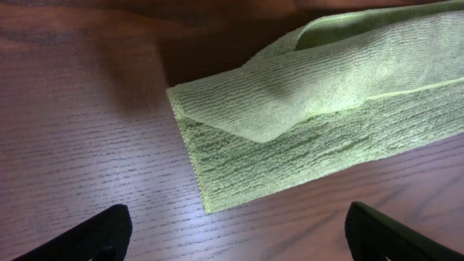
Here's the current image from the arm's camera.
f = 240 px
Question: Which way, and how far, should the hand shift sideways to be centered on the green cloth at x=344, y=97 (centimeters)?
Answer: 8.2 centimetres to the right.

Question: How far must you still advance to be level with the green cloth (centimeters)?
Answer: 9.7 centimetres.

Question: Determine the vertical component, in the gripper camera image, of the green cloth's offset from the gripper's pointing line. Use centimeters.
Answer: 1.8 centimetres up.

